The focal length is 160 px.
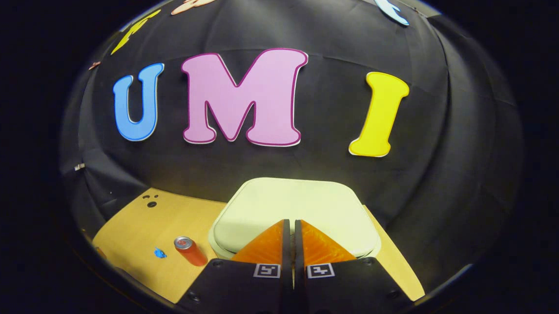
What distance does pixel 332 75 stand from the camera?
1.080 ft

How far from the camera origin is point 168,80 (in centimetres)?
33.5

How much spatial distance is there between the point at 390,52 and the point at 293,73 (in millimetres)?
308

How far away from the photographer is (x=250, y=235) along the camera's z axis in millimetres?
152

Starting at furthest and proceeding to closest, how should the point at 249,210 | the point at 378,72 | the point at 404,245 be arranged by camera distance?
the point at 404,245
the point at 378,72
the point at 249,210

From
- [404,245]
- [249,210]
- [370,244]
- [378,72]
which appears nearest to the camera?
[370,244]

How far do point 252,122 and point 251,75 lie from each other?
0.141m

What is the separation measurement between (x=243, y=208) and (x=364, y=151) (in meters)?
0.399

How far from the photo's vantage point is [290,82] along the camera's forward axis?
1.130ft

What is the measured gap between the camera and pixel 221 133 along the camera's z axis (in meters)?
0.422

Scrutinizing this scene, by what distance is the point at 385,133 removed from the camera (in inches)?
15.46

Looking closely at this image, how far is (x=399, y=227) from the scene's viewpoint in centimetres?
53.0

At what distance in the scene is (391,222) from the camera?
0.596 meters

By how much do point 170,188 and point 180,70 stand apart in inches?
22.75

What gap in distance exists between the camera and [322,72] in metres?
0.328

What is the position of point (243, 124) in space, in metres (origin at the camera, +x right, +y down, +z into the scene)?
(-0.096, -0.099, 0.406)

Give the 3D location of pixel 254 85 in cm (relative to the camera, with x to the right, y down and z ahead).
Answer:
(-6.5, -20.1, 35.2)

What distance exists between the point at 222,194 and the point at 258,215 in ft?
1.428

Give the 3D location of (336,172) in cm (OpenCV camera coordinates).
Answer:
(18.3, 5.8, 47.8)

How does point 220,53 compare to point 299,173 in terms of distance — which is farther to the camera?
point 299,173

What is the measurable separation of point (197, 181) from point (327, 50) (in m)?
0.642

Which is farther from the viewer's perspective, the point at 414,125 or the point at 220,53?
the point at 414,125

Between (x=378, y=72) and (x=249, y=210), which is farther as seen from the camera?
(x=378, y=72)
